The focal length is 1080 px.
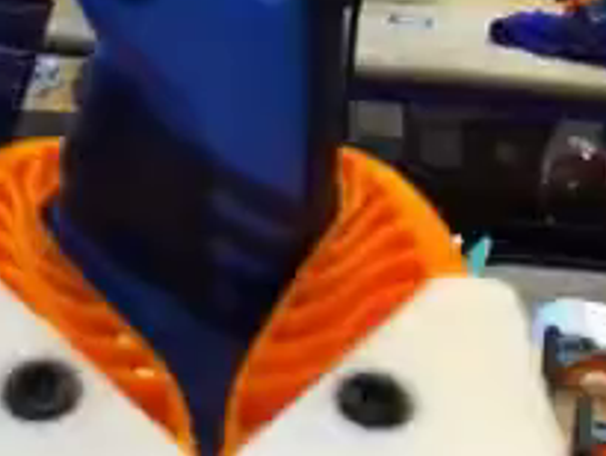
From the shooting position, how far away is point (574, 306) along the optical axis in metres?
0.97

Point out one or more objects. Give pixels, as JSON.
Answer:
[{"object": "blue screwdriver", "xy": [193, 99]}]

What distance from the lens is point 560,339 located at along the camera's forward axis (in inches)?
35.31

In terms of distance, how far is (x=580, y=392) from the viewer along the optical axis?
869mm

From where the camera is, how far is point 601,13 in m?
2.55

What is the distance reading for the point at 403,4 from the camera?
2930mm
